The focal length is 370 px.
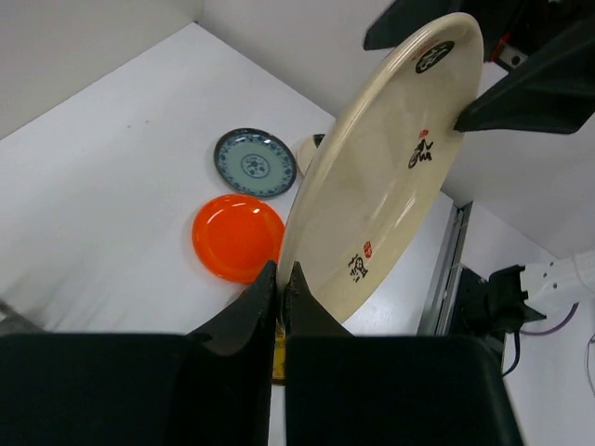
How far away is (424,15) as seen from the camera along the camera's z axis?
23.9cm

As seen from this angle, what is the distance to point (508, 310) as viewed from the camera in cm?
55.8

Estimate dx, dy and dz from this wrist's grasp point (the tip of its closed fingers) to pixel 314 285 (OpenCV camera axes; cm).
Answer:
(1.4, 1.2, 3.0)

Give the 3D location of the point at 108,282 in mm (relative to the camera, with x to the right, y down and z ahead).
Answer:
(-249, 75, 478)

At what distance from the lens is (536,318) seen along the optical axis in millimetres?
544

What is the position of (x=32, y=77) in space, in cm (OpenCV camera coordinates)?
(-36.6, -20.5, 49.8)

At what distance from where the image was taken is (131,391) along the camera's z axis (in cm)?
3.1

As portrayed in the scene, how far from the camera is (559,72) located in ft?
0.587

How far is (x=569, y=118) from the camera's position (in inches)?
8.04

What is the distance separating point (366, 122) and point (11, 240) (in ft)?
1.650

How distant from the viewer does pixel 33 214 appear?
0.484 meters

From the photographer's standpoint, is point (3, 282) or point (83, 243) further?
point (83, 243)

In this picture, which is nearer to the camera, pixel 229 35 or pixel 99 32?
pixel 99 32

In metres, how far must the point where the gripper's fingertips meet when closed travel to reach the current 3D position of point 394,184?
0.088

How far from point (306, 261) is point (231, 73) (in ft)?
2.234

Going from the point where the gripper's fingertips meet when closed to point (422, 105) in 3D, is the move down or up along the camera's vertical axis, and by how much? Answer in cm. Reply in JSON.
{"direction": "up", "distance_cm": 7.4}

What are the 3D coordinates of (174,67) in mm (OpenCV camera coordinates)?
(-237, -306, 698)

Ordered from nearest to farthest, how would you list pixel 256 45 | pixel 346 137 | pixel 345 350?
pixel 345 350, pixel 346 137, pixel 256 45

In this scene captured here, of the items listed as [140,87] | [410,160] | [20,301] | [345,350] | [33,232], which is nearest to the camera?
[345,350]

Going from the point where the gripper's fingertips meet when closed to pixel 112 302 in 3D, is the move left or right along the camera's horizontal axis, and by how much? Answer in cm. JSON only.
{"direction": "left", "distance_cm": 23.3}

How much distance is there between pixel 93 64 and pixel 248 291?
0.640 m

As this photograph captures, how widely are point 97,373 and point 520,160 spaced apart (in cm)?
83.6

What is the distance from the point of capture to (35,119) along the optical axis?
1.793 ft

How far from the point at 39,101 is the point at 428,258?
2.303 ft

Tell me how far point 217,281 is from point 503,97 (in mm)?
440

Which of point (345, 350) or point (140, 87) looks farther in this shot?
point (140, 87)

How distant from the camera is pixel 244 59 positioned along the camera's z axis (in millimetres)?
780
